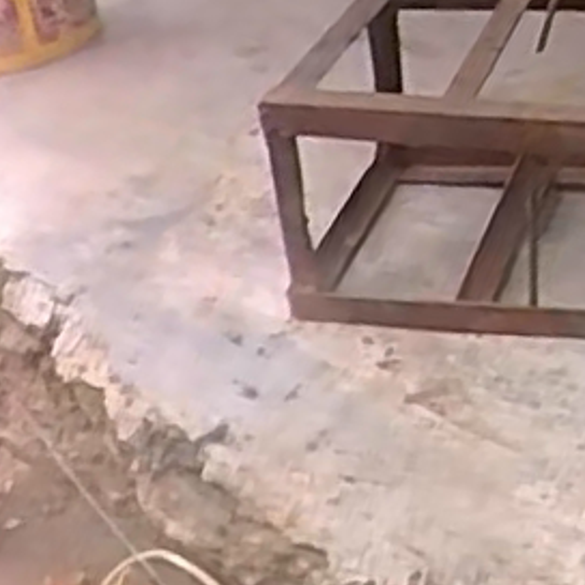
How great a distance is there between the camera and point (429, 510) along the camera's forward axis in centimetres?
92.8

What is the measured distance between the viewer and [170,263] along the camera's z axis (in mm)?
1232

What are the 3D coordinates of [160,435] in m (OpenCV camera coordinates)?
(-0.120, 0.130, 1.093)

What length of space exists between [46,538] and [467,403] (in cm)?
47.6

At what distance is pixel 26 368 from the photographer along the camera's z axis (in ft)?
4.14

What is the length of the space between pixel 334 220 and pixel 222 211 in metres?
0.12

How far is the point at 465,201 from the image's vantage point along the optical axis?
49.63 inches

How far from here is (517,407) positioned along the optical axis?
0.98 metres

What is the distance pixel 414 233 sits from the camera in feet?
3.94

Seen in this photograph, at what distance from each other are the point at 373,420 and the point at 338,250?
0.28 m

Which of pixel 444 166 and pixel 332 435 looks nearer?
pixel 332 435

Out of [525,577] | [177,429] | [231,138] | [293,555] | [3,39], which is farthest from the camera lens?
[3,39]

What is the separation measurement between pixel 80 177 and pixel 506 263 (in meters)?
0.54

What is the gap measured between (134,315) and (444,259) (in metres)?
0.31

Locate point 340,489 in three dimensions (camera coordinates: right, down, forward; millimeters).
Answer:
(39, 159, 973)

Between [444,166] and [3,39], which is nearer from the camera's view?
[444,166]

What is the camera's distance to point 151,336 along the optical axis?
1169 mm

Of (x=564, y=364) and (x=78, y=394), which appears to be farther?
(x=78, y=394)

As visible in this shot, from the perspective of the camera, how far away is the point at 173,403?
109.2 centimetres

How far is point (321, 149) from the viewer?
1282 mm

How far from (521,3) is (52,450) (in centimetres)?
64.9

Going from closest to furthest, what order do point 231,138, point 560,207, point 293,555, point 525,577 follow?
point 525,577
point 293,555
point 560,207
point 231,138

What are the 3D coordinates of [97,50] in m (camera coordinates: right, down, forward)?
(-0.282, -0.351, 1.728)
